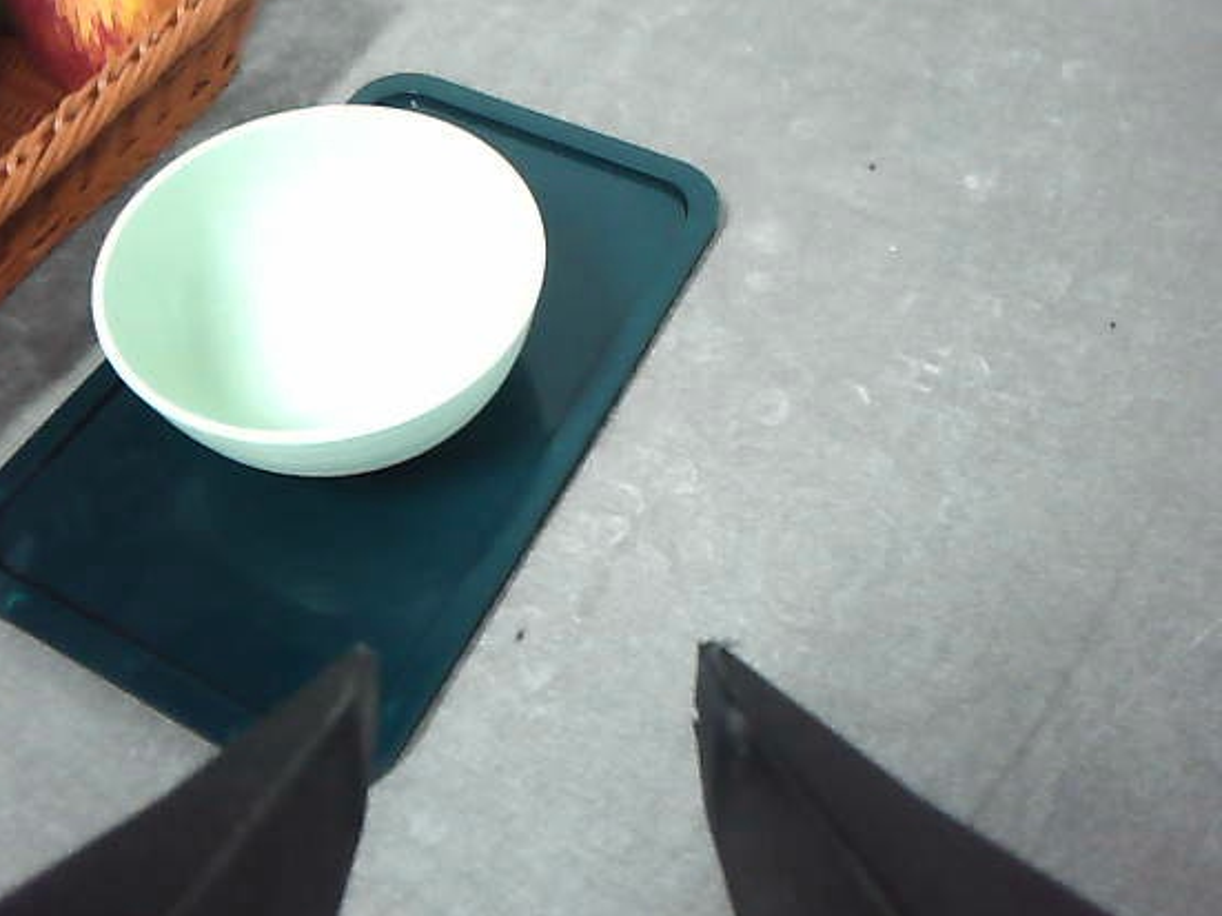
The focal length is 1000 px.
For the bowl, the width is 5.1 in.
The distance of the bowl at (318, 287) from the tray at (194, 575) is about 4.3 in.
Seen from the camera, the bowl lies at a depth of 13.9 in.
